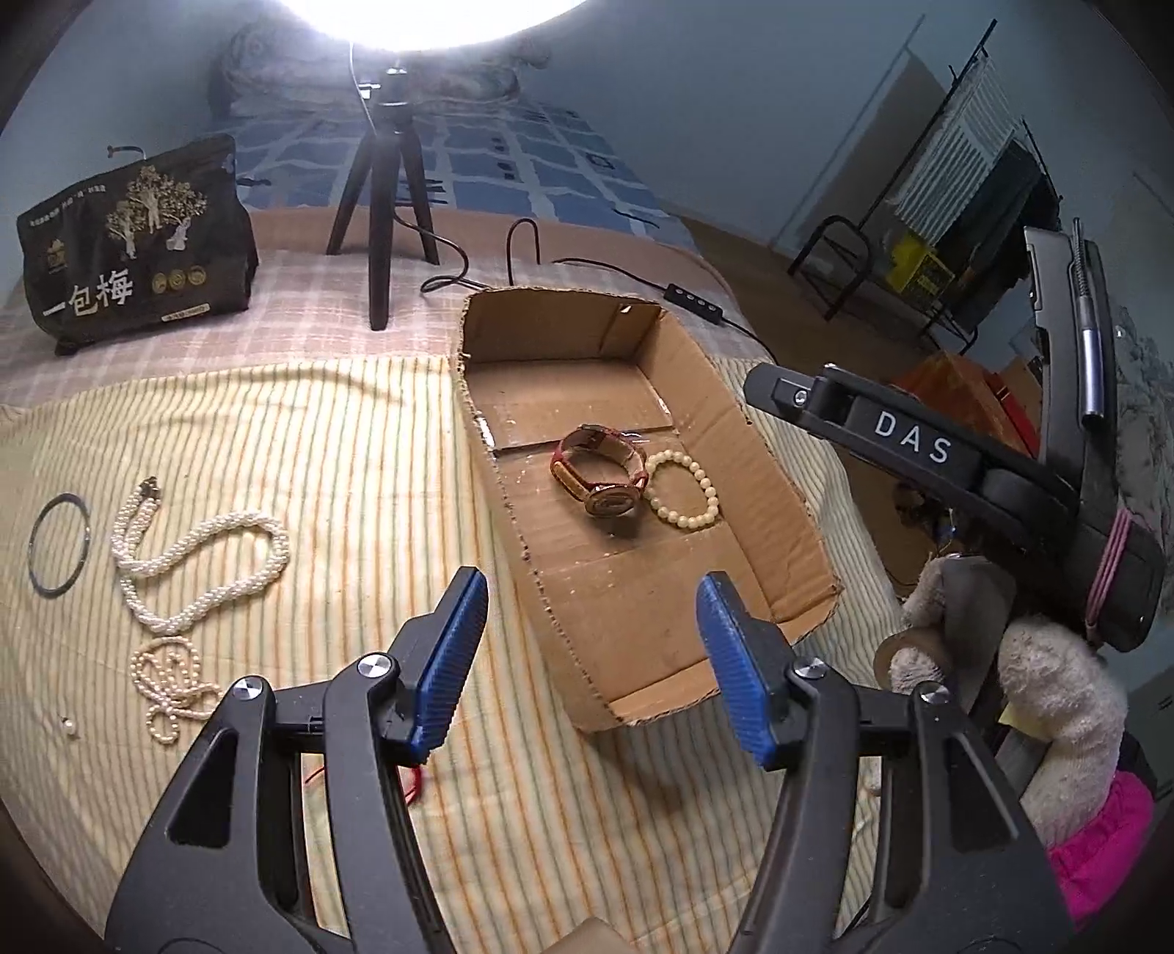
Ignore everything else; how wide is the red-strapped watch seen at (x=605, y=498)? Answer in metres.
about 0.061 m
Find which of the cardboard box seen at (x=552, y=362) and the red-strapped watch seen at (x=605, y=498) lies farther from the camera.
the cardboard box
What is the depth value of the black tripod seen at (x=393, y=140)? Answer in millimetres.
about 241 mm
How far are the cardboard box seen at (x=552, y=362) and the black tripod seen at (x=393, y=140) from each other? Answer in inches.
about 8.4 in
